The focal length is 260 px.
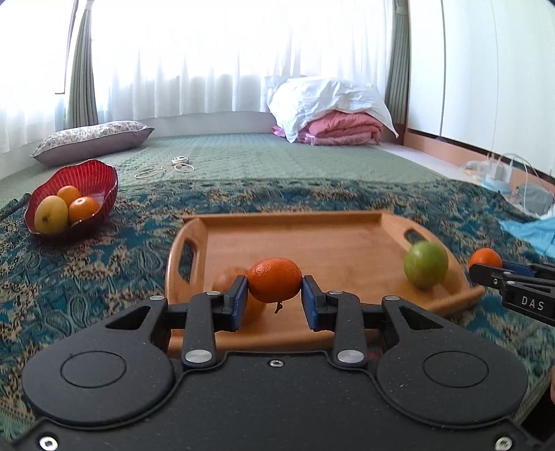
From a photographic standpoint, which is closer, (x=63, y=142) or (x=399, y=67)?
(x=63, y=142)

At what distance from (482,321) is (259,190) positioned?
479 millimetres

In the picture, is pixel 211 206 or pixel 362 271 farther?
pixel 211 206

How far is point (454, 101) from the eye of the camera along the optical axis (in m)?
1.079

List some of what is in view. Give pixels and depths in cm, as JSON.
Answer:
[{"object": "tangerine", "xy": [275, 284], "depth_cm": 14.1}, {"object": "green apple", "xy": [425, 264], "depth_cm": 25.8}, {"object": "wooden tray", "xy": [312, 236], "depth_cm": 39.1}, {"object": "red bowl", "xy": [87, 180], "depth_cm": 44.4}, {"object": "patterned blanket", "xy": [87, 278], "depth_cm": 26.5}]

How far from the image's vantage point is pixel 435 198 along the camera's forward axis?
612 mm

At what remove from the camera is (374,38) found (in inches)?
57.26

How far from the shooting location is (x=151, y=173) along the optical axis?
72.1 cm

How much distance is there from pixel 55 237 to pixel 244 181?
45.3cm

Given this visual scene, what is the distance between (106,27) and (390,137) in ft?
7.061

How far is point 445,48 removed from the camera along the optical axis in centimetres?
102.5

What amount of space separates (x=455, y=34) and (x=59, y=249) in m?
1.852

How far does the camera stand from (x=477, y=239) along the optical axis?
0.402 m

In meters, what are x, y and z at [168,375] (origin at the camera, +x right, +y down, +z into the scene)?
(-0.026, 0.038, 0.049)

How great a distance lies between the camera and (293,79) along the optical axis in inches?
57.15

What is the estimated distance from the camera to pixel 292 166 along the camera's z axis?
0.864m

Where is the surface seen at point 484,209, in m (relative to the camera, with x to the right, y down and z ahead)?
(0.594, -0.026, 0.560)
